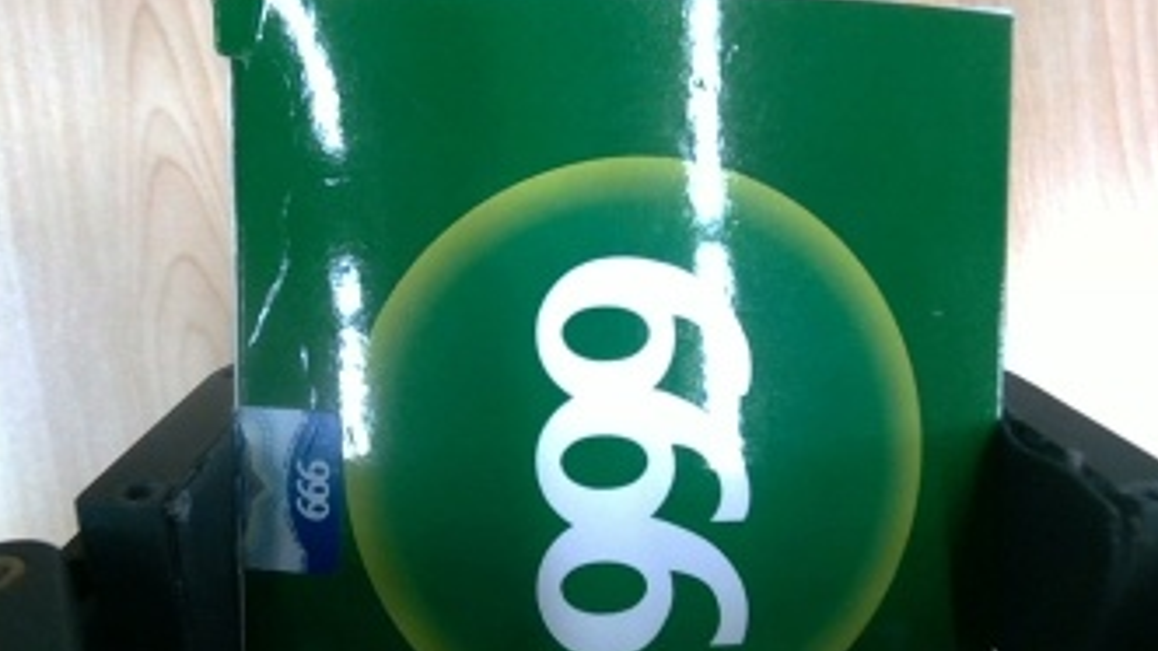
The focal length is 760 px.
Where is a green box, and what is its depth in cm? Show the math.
Pixel: (620, 208)
Opposite edges: (240, 376), (996, 381)
Apparent size = √((996 - 240)² + (381 - 376)²) = 756 px
Physical size ≈ 7.6 cm
Distance = focal length · physical size / apparent size = 760 · 7.6 / 756 = 7.6 cm
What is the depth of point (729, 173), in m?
0.07
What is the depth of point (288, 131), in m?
0.07
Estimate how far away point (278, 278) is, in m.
0.07
